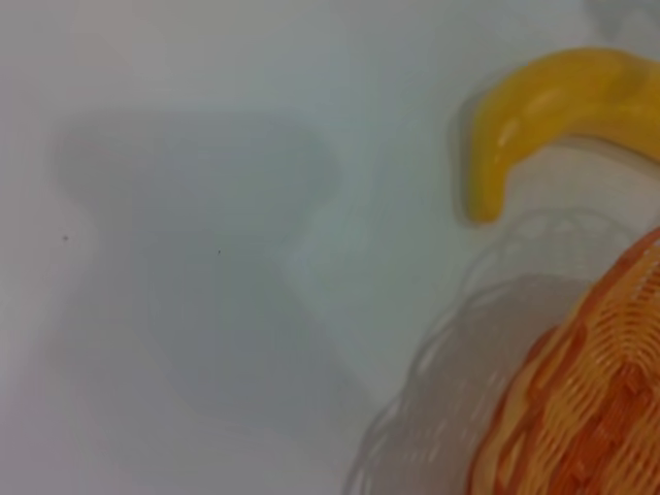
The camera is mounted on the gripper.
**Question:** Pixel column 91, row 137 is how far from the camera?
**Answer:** It's roughly 0.270 m from the lens.

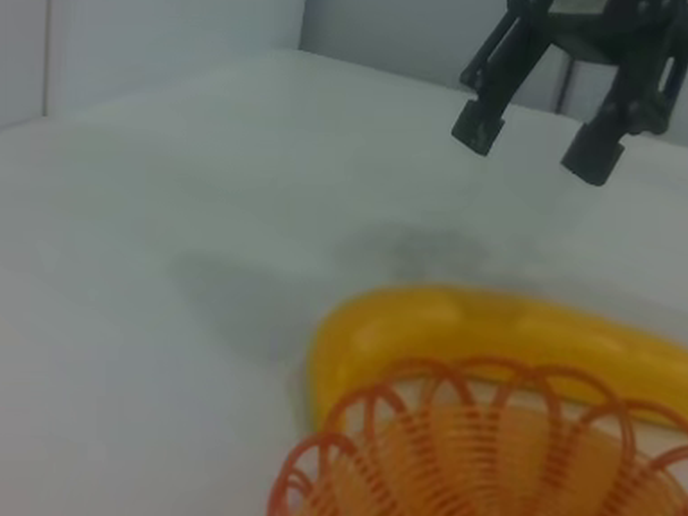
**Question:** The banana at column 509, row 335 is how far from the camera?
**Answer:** It's roughly 0.485 m from the lens.

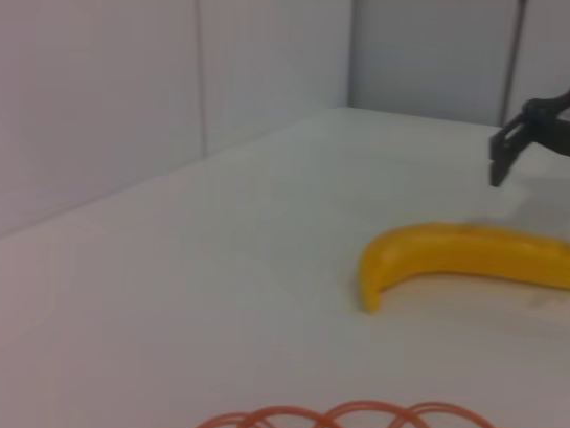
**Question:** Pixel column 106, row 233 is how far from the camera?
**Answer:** It's roughly 0.576 m from the lens.

